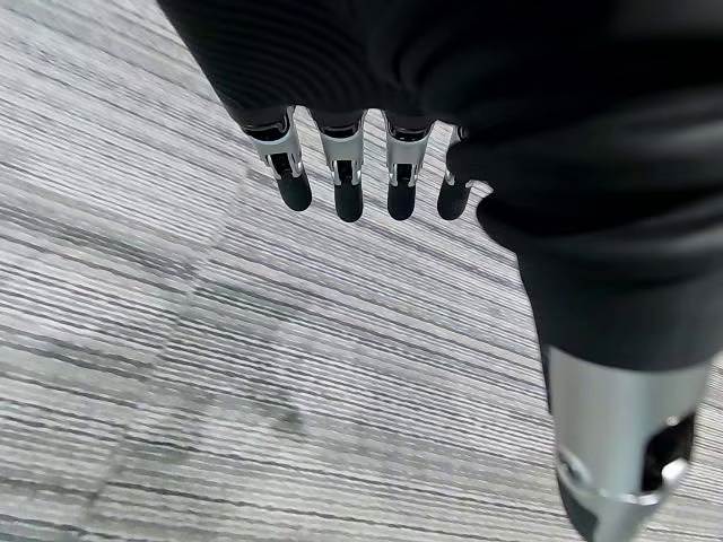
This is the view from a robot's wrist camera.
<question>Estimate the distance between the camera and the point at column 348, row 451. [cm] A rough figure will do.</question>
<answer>Approx. 30 cm.</answer>
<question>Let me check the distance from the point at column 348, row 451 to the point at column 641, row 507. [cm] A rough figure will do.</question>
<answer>Approx. 26 cm.</answer>
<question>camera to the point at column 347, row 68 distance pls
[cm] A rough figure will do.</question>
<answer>Approx. 7 cm.</answer>
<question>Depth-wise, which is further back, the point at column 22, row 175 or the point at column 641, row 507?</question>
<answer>The point at column 22, row 175.</answer>
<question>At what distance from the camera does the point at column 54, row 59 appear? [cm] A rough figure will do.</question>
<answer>Approx. 31 cm.</answer>
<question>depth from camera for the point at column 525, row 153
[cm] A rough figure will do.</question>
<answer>Approx. 5 cm.</answer>
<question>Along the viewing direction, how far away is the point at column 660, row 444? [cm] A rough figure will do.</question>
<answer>Approx. 6 cm.</answer>
